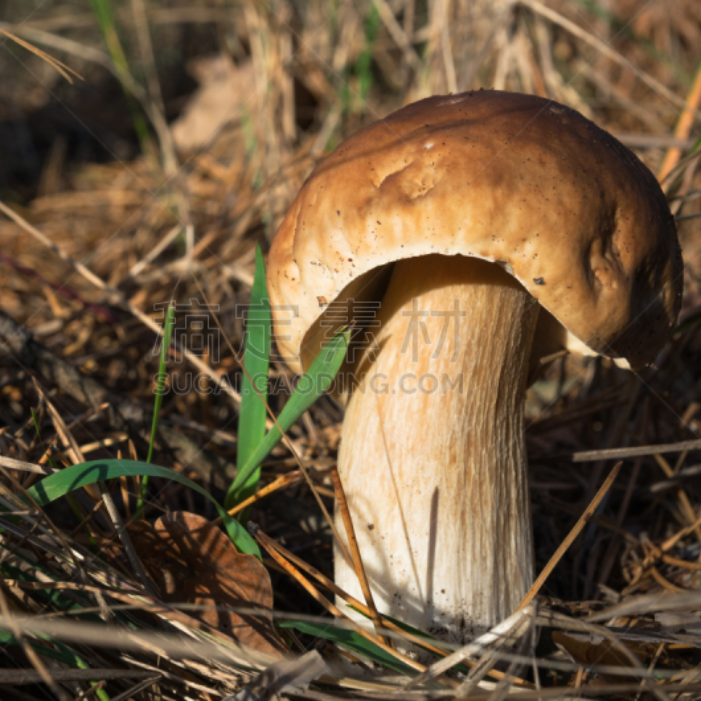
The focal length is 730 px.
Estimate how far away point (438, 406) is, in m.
0.178
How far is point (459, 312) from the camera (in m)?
0.176
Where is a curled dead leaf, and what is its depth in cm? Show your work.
Pixel: (209, 577)
Endpoints: (138, 521), (285, 648)
Span in the image = sqrt((285 - 138)^2 + (648 - 521)^2) = 194 px
Physical span: about 4.5 cm
Distance from the camera = focal length * physical span / span in the image = 730 * 4.5 / 194 = 16.9 cm
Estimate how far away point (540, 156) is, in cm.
15.2
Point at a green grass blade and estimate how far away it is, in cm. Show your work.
Pixel: (254, 373)
Endpoints: (244, 521), (259, 246)
Span in the image = sqrt((259 - 244)^2 + (521 - 246)^2) = 275 px
Physical span: about 7.1 cm
Distance from the camera = focal length * physical span / span in the image = 730 * 7.1 / 275 = 18.8 cm
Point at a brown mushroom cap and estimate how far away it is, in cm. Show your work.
Pixel: (486, 213)
Endpoints: (287, 213), (672, 225)
Span in the image = sqrt((672 - 287)^2 + (225 - 213)^2) = 385 px
Physical span: about 8.3 cm
Distance from the camera = focal length * physical span / span in the image = 730 * 8.3 / 385 = 15.7 cm
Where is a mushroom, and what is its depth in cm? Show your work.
Pixel: (466, 324)
Endpoints: (402, 618), (513, 94)
Span in the image = sqrt((513 - 402)^2 + (618 - 94)^2) = 536 px
Physical span: about 12.7 cm
Distance from the camera = focal length * physical span / span in the image = 730 * 12.7 / 536 = 17.3 cm
